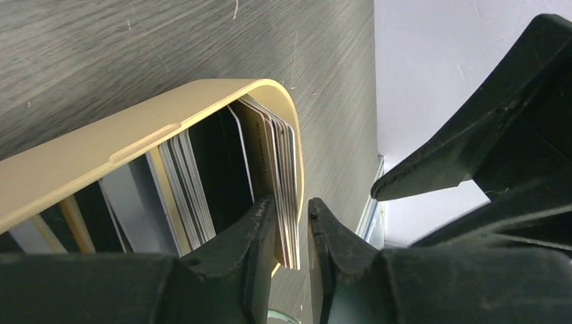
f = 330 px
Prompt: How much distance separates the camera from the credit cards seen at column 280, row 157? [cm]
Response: About 15.1 cm.

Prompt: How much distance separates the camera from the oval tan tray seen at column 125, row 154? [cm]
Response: About 9.1 cm.

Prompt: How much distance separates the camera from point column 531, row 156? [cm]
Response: About 17.0 cm.

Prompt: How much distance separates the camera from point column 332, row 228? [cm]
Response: About 9.7 cm.

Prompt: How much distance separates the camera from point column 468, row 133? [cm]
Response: About 16.6 cm.

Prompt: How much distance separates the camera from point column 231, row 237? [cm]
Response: About 9.1 cm.

